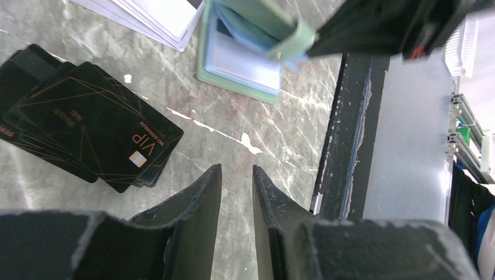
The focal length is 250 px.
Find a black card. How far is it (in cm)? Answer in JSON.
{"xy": [107, 135], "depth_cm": 18.5}
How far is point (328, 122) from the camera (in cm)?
36.4
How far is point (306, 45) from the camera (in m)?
0.210
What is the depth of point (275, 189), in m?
0.104
